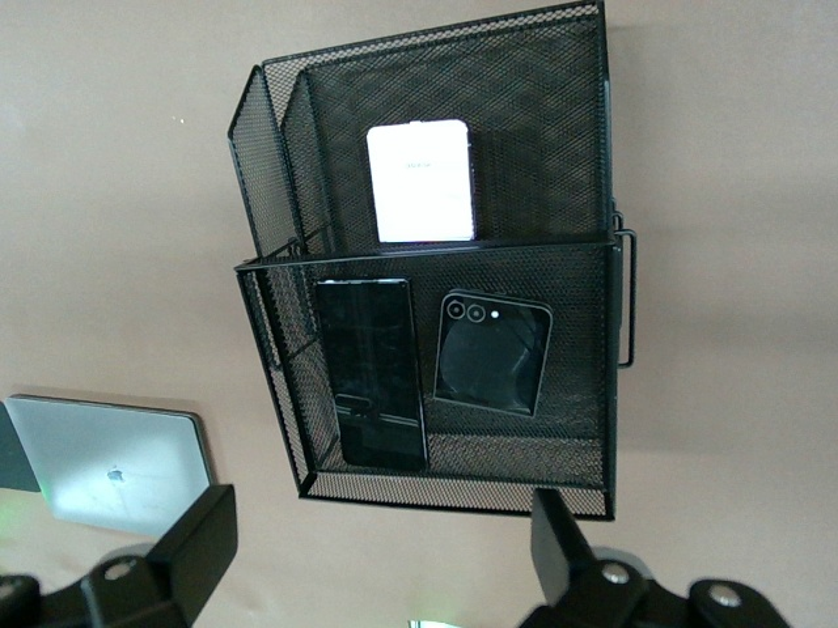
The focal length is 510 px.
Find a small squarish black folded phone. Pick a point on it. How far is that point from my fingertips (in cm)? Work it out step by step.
Where the fingertips would meet: pixel (388, 500), depth ≈ 16.4 cm
Small squarish black folded phone: pixel (490, 351), depth ≈ 33.4 cm
Forward = object depth − fingertip depth = 33.4 − 16.4 = 17.0 cm
Right of the fingertips ≈ 5.5 cm
Down from the fingertips ≈ -3.7 cm
Straight-line distance = √(forward² + right² + down²) = √(17.0² + 5.5² + (-3.7)²) = 18.2 cm
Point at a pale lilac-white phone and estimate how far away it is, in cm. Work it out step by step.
Position in the image: (420, 181)
Edges: (373, 184), (471, 179)
Size in the image = √((471 − 373)² + (184 − 179)²) = 98 px
Actual size ≈ 7.2 cm
Depth = focal length × actual size ÷ size in the image = 510 × 7.2 ÷ 98 = 37.5 cm
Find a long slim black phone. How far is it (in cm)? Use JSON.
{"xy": [372, 370], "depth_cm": 36.6}
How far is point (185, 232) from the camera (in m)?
0.527
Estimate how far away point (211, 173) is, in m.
0.494
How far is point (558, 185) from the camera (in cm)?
41.6
